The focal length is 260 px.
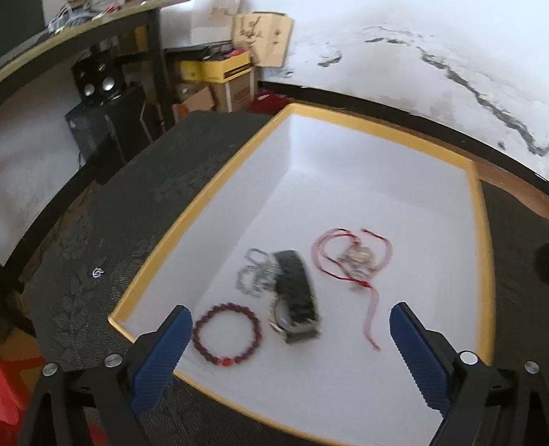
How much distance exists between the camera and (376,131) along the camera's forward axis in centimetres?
28.0

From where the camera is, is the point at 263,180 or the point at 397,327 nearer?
the point at 397,327

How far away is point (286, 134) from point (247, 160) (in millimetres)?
97

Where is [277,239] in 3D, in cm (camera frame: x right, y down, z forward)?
(0.4, 1.9, 29.9)

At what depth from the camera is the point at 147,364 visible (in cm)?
6.8

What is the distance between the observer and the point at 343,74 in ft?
4.347

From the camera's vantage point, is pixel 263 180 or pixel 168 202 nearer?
pixel 263 180

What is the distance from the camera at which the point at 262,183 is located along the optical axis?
308 mm

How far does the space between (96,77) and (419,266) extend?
1.111 meters

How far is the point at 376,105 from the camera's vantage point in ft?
4.503

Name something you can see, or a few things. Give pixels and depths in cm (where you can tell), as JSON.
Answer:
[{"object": "silver chain", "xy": [252, 277]}, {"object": "yellow-rimmed white box", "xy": [481, 257], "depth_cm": 16.6}, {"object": "small silver ring", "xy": [97, 273]}, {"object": "black shelf", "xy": [156, 58], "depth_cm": 67.5}, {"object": "black watch", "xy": [296, 294], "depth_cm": 19.2}, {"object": "red bead bracelet", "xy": [227, 338]}]

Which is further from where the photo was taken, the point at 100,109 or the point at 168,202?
the point at 100,109

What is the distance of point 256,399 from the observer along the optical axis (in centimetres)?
18.8

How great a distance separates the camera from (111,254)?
28.9 centimetres

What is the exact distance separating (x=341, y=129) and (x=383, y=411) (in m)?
0.319

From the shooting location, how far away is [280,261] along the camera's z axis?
0.711 ft

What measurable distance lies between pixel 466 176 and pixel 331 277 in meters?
0.207

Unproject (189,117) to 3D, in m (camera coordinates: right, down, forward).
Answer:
(-0.188, -0.231, 0.509)
